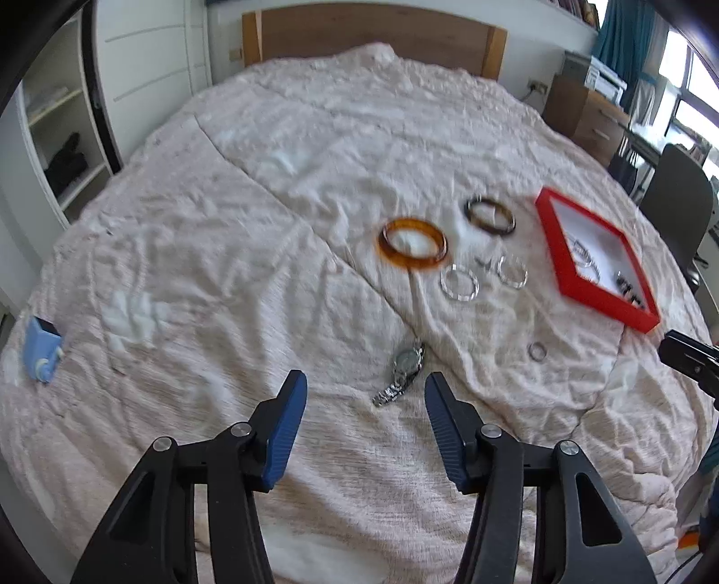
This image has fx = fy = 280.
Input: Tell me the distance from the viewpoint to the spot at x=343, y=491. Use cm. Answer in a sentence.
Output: Looking through the camera, the spot at x=343, y=491 is about 16.3 cm away.
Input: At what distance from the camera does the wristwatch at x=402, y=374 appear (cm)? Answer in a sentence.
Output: The distance from the camera to the wristwatch at x=402, y=374 is 21.7 cm.
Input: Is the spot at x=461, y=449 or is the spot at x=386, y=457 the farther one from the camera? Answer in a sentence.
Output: Of the spot at x=461, y=449 and the spot at x=386, y=457, the more remote from the camera is the spot at x=386, y=457.
